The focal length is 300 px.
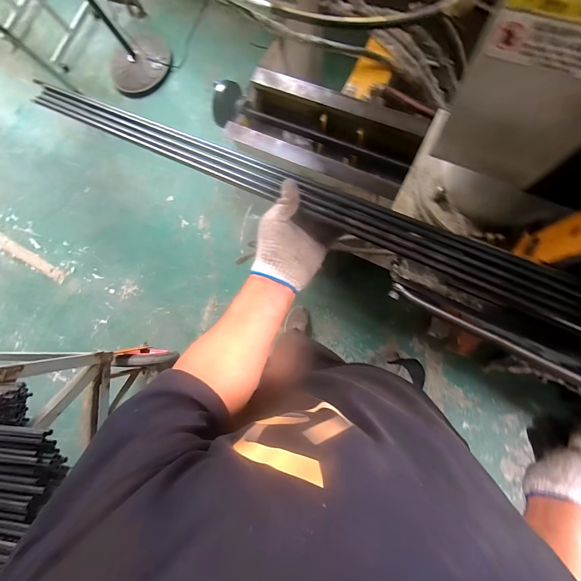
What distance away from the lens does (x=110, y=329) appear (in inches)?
68.28

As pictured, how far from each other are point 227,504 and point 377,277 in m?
1.32

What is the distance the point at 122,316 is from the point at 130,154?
0.99 metres

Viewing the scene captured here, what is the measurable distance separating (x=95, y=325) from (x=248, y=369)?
1.73 meters

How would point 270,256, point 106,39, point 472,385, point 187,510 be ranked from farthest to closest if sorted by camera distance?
1. point 106,39
2. point 472,385
3. point 270,256
4. point 187,510

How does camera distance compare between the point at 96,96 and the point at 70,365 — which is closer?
the point at 70,365

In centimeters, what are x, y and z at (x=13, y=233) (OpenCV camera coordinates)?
(-176.4, -36.8, 191.9)

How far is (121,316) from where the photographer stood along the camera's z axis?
174.0 centimetres

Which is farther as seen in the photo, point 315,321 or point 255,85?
point 315,321

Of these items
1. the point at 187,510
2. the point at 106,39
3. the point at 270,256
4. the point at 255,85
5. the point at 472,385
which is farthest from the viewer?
the point at 106,39

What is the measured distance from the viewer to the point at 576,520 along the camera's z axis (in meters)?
0.39

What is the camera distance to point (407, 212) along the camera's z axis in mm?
843

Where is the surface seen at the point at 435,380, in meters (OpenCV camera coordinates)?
(0.671, 0.414, 1.356)

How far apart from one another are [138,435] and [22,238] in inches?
89.62

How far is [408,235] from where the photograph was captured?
417 millimetres

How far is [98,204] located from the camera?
1.87 metres

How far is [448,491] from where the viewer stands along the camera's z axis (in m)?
0.22

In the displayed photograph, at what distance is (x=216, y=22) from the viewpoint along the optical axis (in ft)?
5.33

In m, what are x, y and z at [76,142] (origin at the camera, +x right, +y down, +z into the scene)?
(-1.341, -0.933, 1.868)

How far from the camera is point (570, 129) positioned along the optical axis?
370 millimetres

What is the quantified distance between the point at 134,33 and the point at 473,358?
102.74 inches

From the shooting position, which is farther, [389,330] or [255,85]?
[389,330]

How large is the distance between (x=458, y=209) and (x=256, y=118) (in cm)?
74.8
